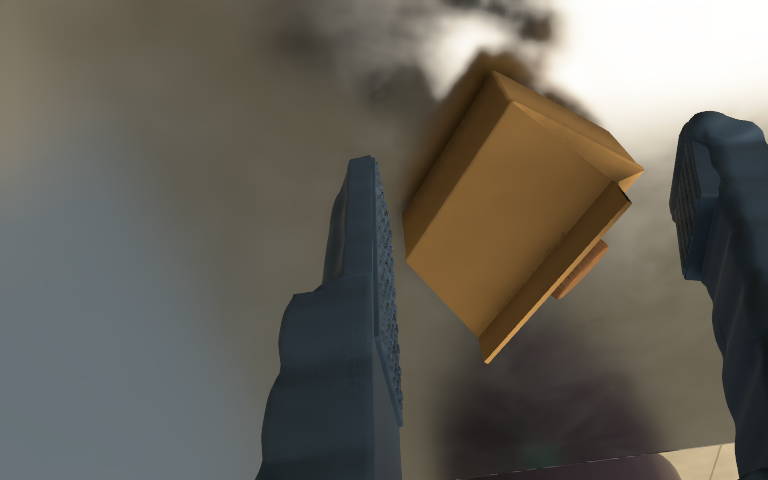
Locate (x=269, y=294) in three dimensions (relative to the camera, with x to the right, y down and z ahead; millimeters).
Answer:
(-68, 32, 318)

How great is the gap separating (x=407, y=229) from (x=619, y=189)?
10.9cm

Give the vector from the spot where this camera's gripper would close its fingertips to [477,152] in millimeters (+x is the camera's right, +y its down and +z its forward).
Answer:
(38, -20, 20)

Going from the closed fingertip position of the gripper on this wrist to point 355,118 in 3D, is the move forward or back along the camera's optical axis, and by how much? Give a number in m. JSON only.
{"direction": "forward", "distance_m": 0.052}

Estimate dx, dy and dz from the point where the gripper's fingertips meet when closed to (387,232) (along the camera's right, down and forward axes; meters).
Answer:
(0.001, 0.014, -0.019)

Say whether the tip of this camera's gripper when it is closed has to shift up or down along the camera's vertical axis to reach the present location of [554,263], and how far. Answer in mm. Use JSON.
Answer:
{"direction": "down", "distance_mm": 26}

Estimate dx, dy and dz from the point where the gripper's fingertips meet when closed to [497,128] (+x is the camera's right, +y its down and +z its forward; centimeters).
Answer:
(4.5, -2.8, 1.3)

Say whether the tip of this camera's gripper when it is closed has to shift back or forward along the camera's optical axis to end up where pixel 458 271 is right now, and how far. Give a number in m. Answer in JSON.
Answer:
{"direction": "forward", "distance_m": 0.035}

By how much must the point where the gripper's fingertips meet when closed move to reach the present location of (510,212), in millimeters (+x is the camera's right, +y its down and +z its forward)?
(51, 6, 15)

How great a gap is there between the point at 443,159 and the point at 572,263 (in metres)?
0.088

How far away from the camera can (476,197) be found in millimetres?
227

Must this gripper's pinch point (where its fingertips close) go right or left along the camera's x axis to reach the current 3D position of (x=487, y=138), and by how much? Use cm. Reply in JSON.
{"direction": "right", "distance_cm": 4.2}

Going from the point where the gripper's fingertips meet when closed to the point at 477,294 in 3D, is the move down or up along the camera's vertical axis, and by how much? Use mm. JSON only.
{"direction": "down", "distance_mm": 40}

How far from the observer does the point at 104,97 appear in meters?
0.245

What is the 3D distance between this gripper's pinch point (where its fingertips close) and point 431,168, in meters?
0.076

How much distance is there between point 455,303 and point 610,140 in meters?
0.101

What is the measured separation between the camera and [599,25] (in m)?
0.234

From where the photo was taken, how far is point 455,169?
0.784ft

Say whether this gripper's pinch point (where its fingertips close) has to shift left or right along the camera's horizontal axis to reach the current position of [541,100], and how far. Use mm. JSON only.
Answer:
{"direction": "right", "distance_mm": 68}

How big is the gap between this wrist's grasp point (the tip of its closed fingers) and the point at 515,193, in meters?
0.054
